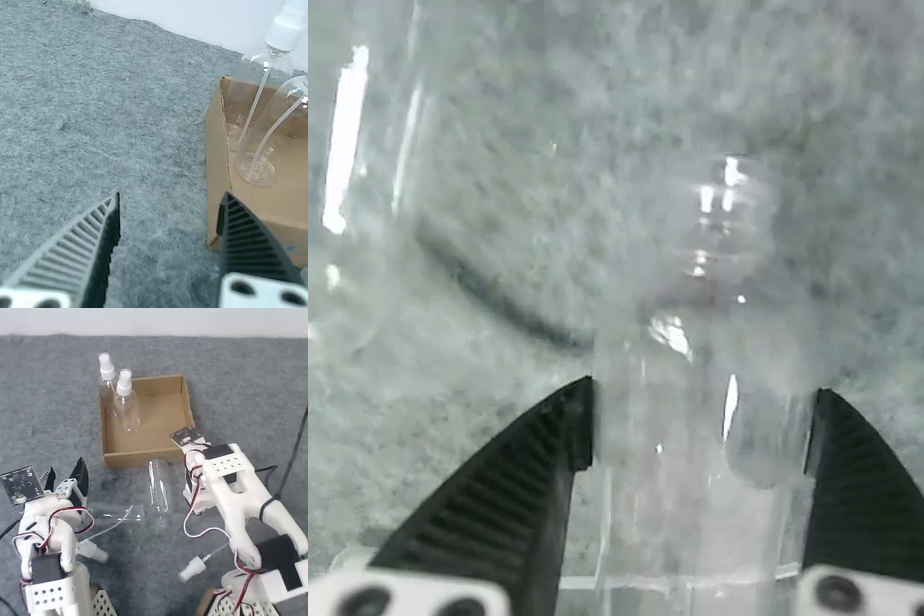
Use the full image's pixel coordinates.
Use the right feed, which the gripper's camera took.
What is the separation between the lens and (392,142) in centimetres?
11.8

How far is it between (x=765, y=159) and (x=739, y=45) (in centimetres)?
2.1

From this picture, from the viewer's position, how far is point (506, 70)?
109 millimetres

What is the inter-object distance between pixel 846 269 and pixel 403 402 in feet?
0.363

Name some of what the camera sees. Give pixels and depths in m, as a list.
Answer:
- uncapped bottle (703, 333): 0.125 m

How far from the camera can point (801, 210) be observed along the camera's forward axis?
114mm

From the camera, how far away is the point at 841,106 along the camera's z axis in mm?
104

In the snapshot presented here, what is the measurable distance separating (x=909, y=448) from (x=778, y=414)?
39 millimetres

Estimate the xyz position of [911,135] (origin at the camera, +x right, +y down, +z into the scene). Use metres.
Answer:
(0.055, -0.032, 0.104)

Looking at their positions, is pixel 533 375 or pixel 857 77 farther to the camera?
pixel 533 375

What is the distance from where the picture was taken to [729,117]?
10.7 centimetres

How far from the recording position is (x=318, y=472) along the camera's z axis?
16.6 centimetres

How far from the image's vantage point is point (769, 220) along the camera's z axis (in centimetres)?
11.6

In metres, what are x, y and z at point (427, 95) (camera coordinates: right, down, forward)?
(-0.035, -0.040, 0.113)

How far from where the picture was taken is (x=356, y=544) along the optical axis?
0.591ft
